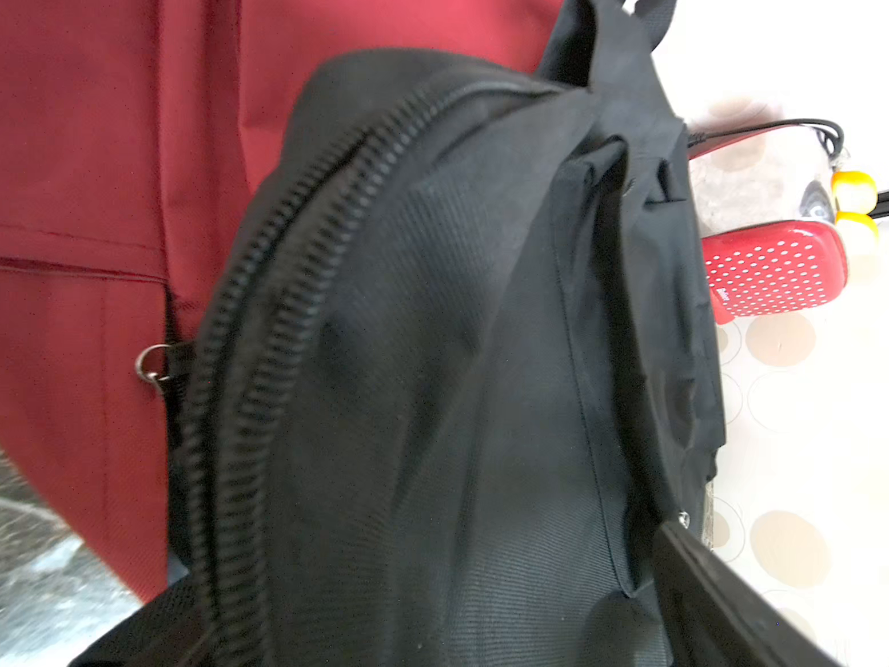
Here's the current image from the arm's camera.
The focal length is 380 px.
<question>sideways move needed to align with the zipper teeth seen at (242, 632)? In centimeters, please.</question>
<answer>4.2 cm to the left</answer>
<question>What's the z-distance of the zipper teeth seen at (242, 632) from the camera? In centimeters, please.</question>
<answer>about 6.8 cm</answer>
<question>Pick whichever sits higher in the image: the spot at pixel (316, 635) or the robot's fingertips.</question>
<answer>the robot's fingertips</answer>
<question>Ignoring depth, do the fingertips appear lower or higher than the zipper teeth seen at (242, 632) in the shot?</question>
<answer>higher</answer>
